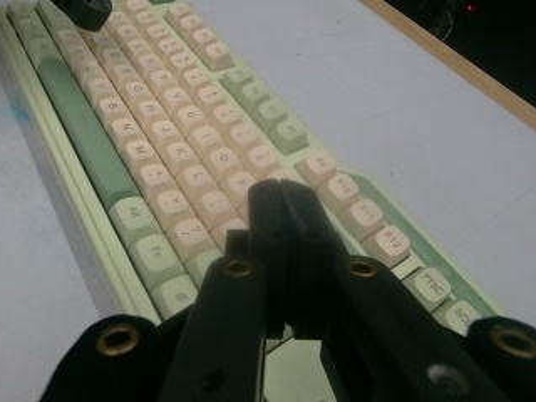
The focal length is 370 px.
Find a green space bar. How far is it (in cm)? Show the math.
Pixel: (114, 188)
Opposite edges: (70, 140), (99, 123)
Size in the image = sqrt((99 - 70)^2 + (140 - 123)^2) = 34 px
Real size: about 1.7 cm
Depth = focal length * real size / size in the image = 370 * 1.7 / 34 = 18.5 cm
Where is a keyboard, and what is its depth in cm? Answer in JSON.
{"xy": [170, 129], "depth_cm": 20.5}
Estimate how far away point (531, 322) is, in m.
0.216
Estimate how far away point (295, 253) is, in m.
0.081
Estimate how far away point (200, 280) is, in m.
0.156
